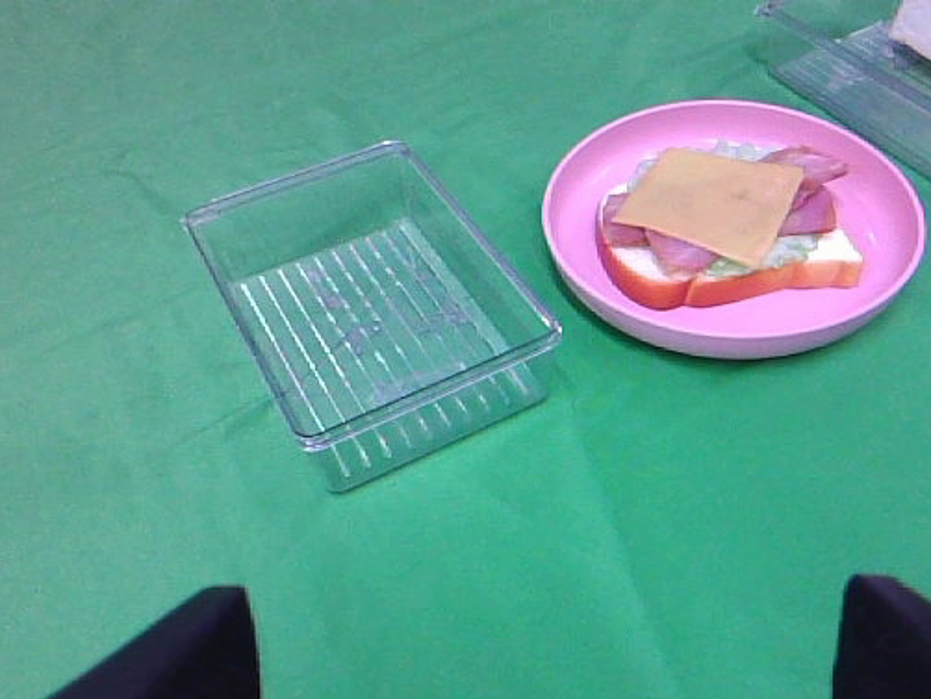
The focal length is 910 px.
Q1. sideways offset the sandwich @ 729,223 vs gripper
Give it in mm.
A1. right 109

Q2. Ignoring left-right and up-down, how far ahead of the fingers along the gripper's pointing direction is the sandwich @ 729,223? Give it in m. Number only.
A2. 0.405

